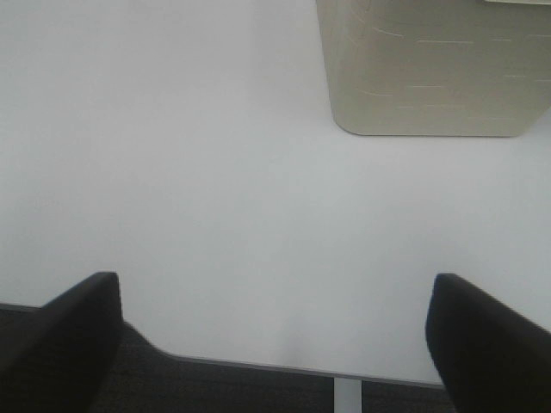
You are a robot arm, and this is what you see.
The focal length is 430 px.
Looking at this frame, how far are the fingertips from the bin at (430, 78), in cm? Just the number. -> 28.7
